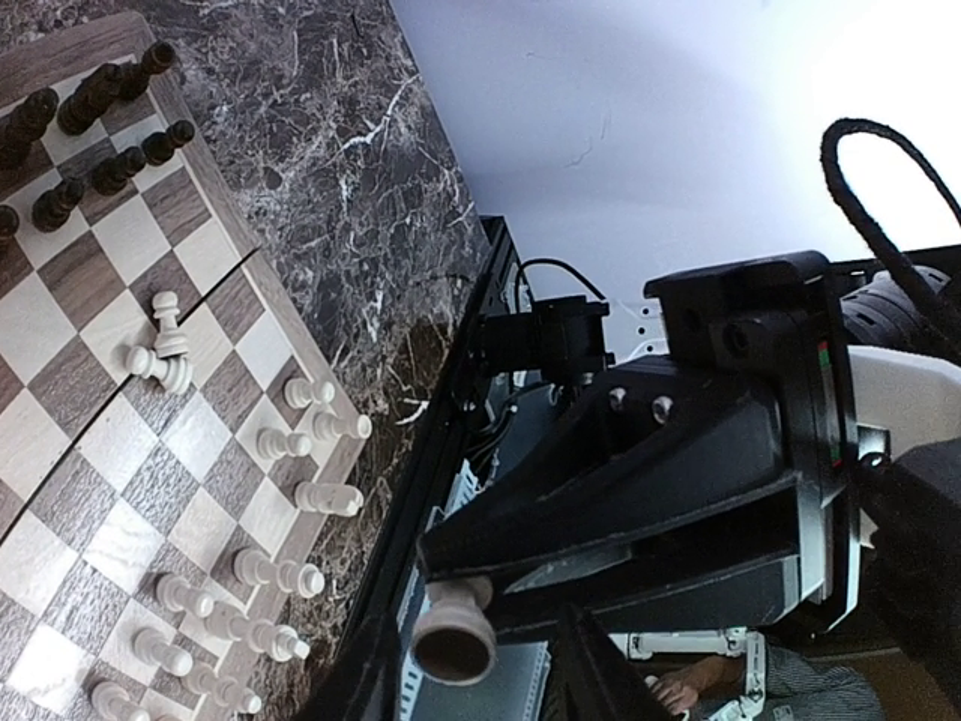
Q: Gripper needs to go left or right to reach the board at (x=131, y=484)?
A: left
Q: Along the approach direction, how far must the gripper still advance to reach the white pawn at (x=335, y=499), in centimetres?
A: 14.0
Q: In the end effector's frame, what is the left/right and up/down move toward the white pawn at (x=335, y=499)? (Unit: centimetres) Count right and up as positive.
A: -7.1, -8.0
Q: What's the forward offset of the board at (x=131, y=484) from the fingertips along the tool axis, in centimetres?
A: 7.5
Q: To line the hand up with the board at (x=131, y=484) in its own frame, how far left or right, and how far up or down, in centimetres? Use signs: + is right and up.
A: -13.8, -2.8
